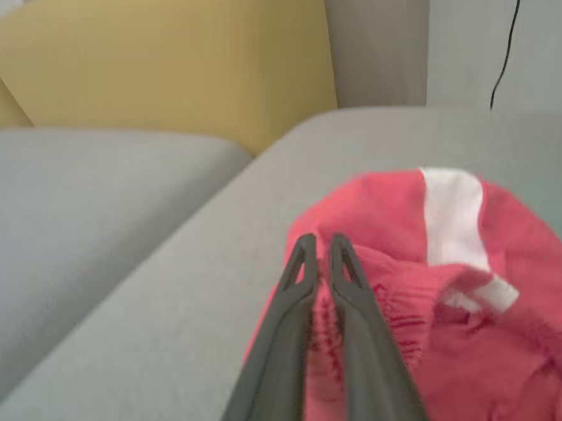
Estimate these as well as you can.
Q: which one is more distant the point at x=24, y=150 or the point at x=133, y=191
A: The point at x=24, y=150.
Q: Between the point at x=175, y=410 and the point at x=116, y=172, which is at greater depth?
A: The point at x=116, y=172.
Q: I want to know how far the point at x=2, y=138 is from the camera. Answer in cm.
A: 104.9 cm.
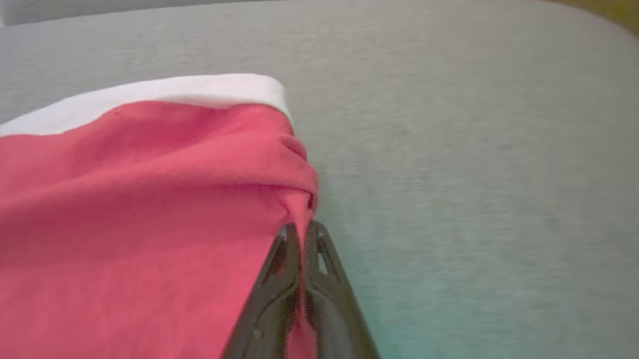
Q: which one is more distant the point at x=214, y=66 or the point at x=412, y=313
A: The point at x=214, y=66.
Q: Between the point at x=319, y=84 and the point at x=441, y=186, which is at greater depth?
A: The point at x=319, y=84.
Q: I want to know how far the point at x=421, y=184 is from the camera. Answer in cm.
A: 16.7 cm.
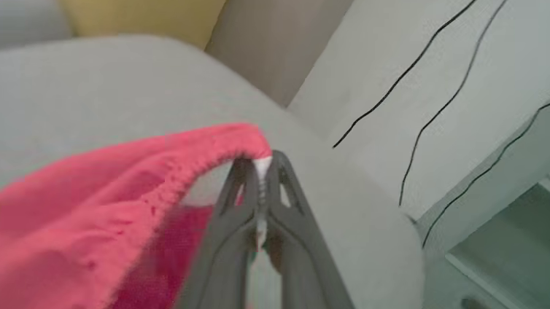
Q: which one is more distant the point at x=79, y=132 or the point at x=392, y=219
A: The point at x=392, y=219.
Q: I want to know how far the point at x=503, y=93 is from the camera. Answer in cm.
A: 86.9 cm.
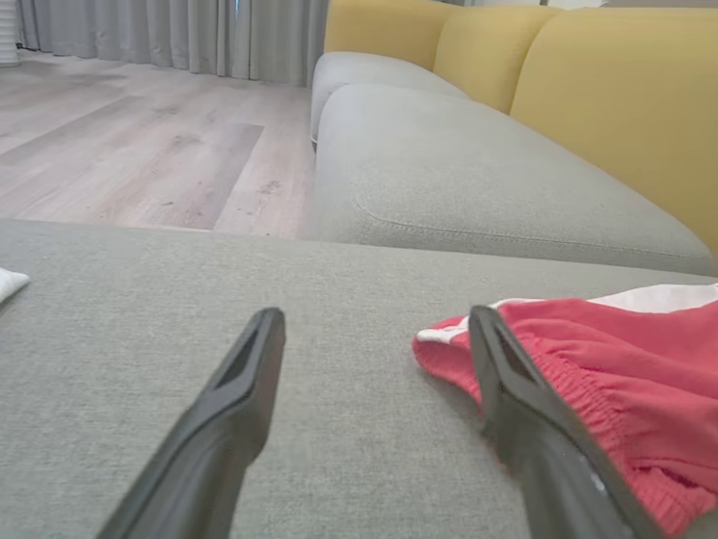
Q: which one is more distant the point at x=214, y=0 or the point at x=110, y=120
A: The point at x=214, y=0.
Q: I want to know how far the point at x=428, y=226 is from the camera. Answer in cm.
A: 57.6 cm.
